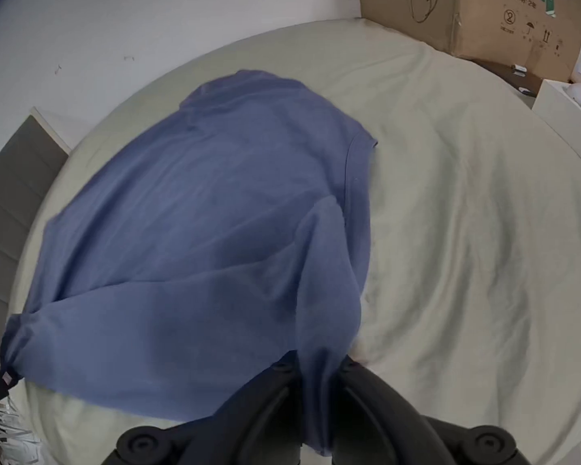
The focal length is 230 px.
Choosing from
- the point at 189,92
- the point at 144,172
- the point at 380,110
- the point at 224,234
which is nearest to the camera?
the point at 224,234

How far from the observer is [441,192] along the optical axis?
152 millimetres

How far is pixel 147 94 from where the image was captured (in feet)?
1.958

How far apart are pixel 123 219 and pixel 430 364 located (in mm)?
322

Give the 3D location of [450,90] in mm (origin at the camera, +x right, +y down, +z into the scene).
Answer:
(210, -206, 228)

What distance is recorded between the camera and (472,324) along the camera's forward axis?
10.1 centimetres

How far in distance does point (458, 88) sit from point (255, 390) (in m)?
0.401

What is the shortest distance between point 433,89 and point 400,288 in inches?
11.04

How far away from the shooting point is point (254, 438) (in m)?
0.045

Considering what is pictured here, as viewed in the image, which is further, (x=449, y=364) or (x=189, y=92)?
(x=189, y=92)

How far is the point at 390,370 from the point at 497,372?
0.072 metres

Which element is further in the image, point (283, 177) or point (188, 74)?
point (188, 74)

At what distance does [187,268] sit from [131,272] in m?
0.075

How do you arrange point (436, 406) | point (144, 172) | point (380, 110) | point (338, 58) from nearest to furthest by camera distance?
1. point (436, 406)
2. point (380, 110)
3. point (144, 172)
4. point (338, 58)

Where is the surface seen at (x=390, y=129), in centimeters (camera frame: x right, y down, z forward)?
(9.5, -10.3, 19.9)

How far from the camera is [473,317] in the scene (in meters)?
0.103

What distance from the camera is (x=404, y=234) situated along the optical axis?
0.143 metres

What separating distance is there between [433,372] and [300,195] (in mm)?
154

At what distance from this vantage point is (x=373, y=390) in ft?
0.200

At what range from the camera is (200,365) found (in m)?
0.129

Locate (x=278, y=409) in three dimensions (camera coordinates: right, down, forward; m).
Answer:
(-0.005, 0.057, 0.060)

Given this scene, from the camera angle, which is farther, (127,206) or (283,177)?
(127,206)

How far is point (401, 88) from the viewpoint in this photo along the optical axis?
0.787 feet
